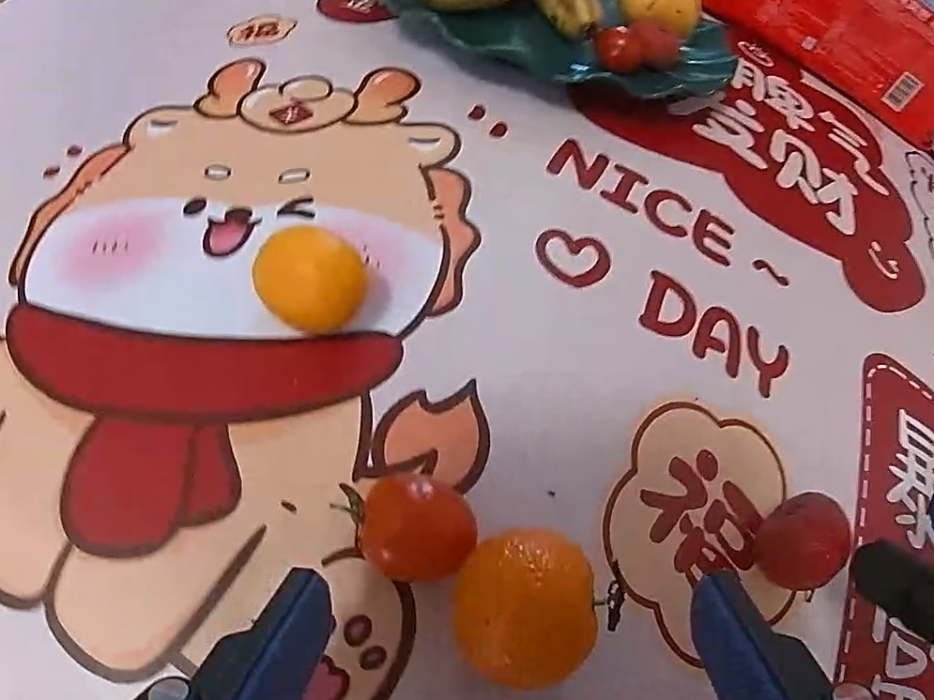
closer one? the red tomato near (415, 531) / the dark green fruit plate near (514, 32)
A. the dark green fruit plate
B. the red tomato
B
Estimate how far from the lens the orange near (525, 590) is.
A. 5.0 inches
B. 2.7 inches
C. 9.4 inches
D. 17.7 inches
A
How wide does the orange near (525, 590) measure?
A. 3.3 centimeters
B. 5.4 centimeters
A
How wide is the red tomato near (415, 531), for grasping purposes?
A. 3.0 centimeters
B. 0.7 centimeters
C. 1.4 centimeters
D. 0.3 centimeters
A
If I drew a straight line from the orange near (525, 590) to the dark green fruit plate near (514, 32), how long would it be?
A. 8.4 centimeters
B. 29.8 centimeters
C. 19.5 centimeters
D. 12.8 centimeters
B
